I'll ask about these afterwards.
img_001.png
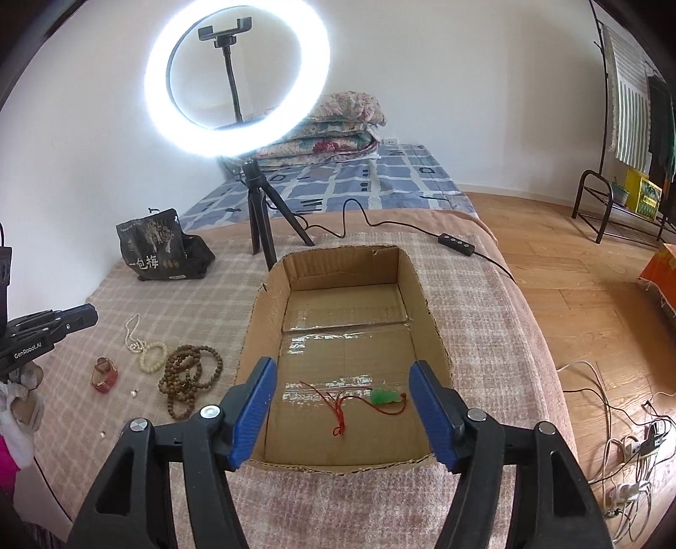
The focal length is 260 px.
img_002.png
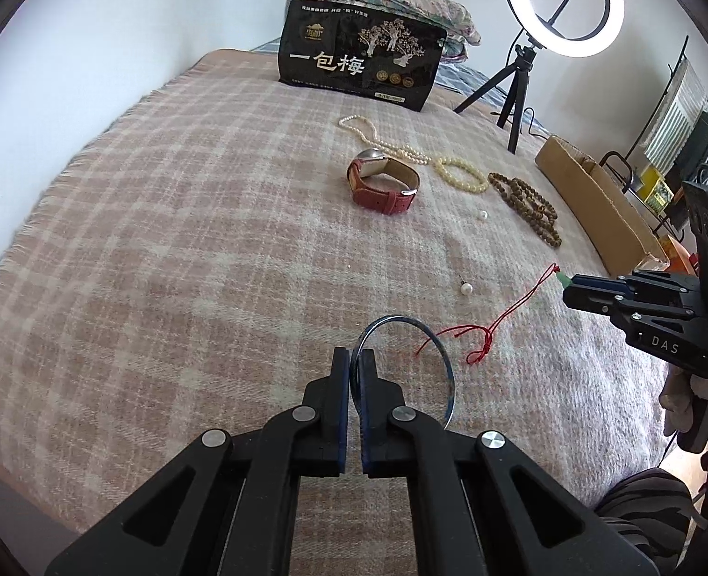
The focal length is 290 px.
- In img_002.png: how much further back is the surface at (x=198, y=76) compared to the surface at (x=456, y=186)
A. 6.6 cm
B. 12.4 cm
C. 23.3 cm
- A. 6.6 cm
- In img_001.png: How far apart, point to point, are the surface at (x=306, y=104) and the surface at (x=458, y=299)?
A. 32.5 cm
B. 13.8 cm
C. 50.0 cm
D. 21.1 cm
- A. 32.5 cm
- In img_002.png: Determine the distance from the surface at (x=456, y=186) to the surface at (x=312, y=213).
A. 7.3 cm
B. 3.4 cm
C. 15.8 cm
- C. 15.8 cm
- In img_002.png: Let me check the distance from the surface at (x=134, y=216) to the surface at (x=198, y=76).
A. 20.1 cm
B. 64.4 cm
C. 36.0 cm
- C. 36.0 cm
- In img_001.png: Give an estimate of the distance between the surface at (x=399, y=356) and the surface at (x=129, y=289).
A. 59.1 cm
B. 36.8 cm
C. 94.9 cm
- A. 59.1 cm
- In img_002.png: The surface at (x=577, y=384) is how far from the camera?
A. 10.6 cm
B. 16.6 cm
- B. 16.6 cm
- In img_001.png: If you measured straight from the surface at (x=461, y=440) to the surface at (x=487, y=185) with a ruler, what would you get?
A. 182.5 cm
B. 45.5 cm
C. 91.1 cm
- A. 182.5 cm
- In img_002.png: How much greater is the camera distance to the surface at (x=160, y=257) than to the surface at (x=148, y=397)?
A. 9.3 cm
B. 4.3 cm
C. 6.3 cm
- B. 4.3 cm
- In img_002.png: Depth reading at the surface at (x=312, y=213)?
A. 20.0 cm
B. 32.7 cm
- A. 20.0 cm
